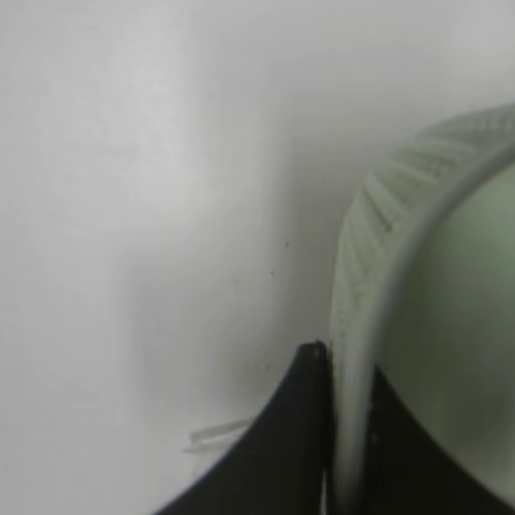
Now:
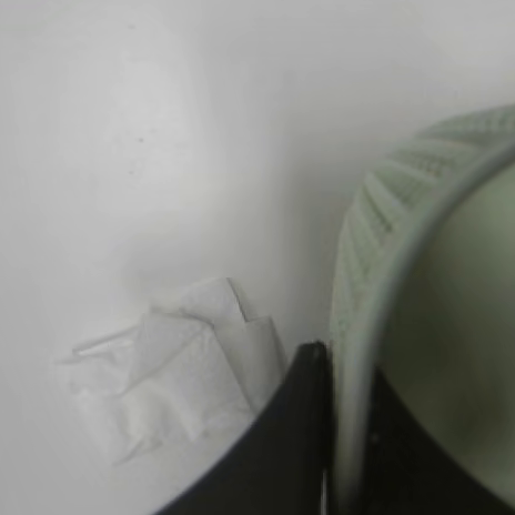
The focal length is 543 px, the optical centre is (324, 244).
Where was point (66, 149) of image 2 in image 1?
[214, 249]
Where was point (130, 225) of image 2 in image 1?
[260, 323]
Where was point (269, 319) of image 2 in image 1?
hidden
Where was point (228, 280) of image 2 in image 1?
hidden
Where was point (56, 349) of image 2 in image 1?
[172, 431]
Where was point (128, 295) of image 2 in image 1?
[248, 387]
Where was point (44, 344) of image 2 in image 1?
[163, 426]
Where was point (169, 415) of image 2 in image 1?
hidden
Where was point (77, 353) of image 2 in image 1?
[192, 438]
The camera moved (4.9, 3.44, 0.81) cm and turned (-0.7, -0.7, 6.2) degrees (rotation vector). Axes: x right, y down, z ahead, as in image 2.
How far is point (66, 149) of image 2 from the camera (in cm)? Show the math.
Match in image 1: (214, 249)
Lens distortion: small
Without the rotation = (214, 249) rotated by (0.7, 0.7, -6.2) degrees = (222, 254)
Parallax in x = 222 - 66 = 156 px
Pixels from centre = 222 - 324 = -102 px
Depth = (focal length * move right - pixels from centre * move ahead) / parallax = (543 * 4.9 - (-102) * 0.81) / 156 = (2660.7 - (-82.62)) / 156 = 2743.32 / 156 = 17.6 cm
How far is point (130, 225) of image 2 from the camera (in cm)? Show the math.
Match in image 1: (260, 323)
Lens distortion: small
Without the rotation = (260, 323) rotated by (0.7, 0.7, -6.2) degrees = (275, 322)
Parallax in x = 275 - 130 = 145 px
Pixels from centre = 275 - 324 = -49 px
Depth = (focal length * move right - pixels from centre * move ahead) / parallax = (543 * 4.9 - (-49) * 0.81) / 145 = (2660.7 - (-39.69)) / 145 = 2700.39 / 145 = 18.6 cm
